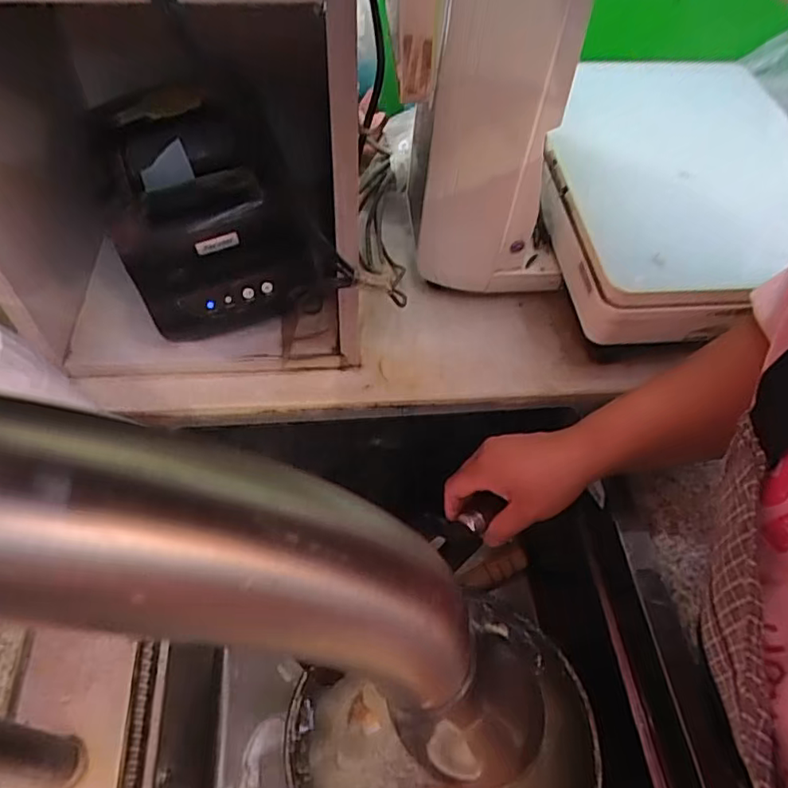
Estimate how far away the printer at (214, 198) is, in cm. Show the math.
Edges: (135, 93), (251, 324)
True span ~ 23.0 cm
Apparent span = sqrt((251 - 135)**2 + (324 - 93)**2) = 258 px
Focal length ~ 590 px
Distance = focal length * true span / apparent span = 590 * 23.0 / 258 = 52.6 cm
